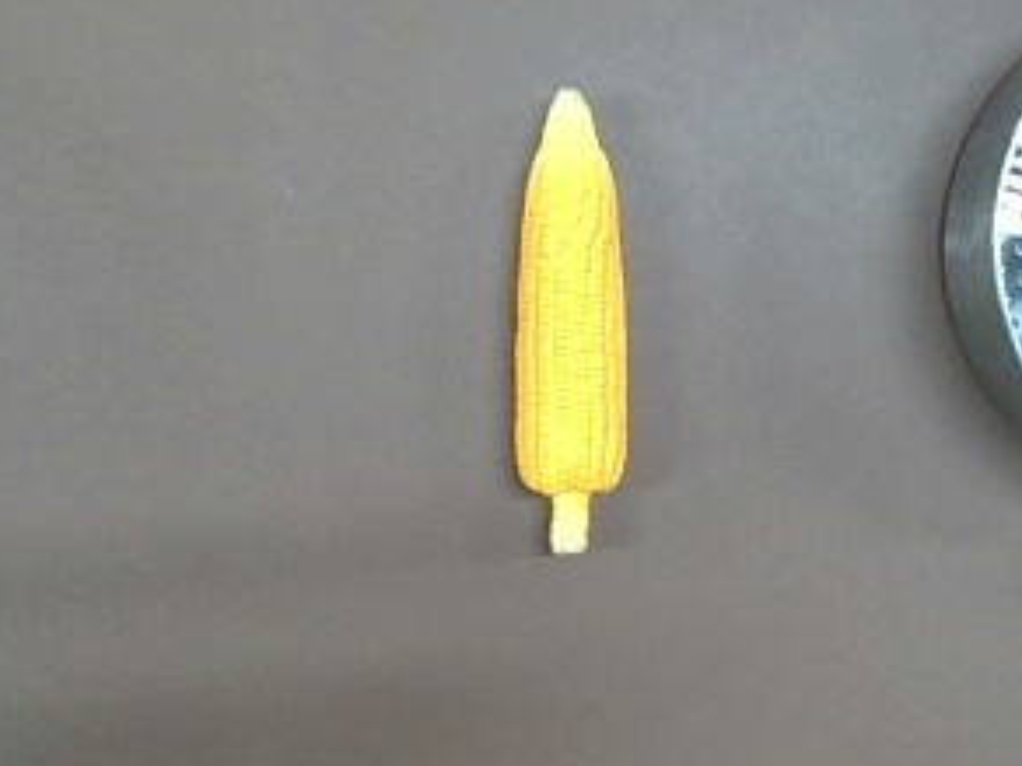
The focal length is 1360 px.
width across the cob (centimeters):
4.6
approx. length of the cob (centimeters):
20.5
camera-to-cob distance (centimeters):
58.5
